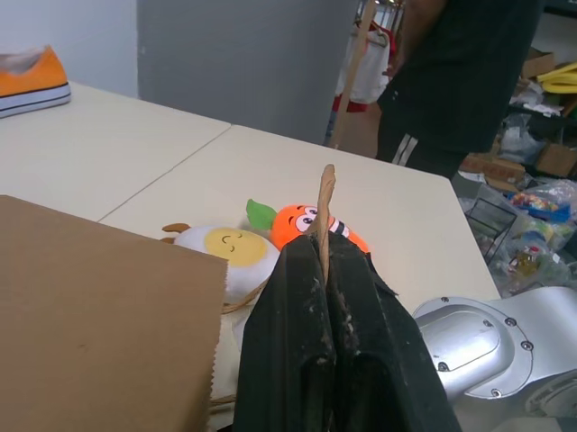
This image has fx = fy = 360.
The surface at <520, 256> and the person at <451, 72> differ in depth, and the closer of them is the person at <451, 72>.
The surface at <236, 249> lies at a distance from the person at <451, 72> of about 32.8 inches.
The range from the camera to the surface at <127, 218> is 13.2 inches.
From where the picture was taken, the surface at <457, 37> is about 33.4 inches away.
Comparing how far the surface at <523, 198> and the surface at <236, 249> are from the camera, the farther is the surface at <523, 198>.
